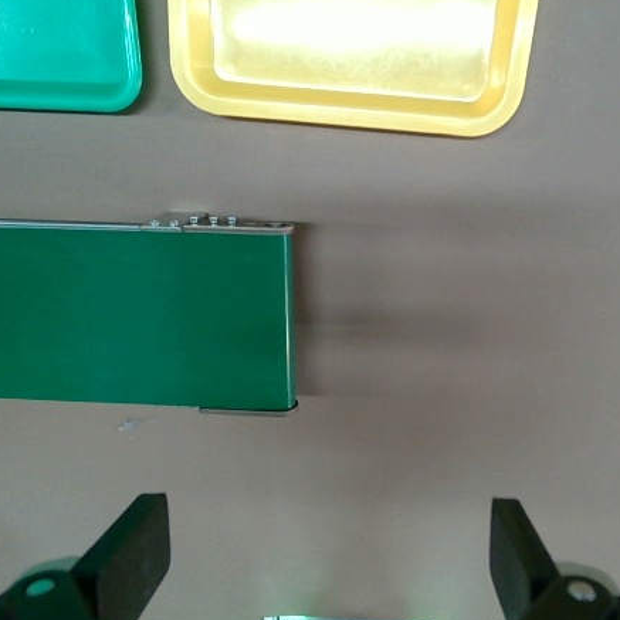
* **the yellow tray located at (410,50) L-R distance from jaws:** Right: 0.044 m.
* **the yellow tray located at (410,50) depth along approach from fingertips:** 0.288 m.
* **the yellow tray located at (410,50) vertical displacement from gripper boresight, wrist camera:** Up: 0.231 m.
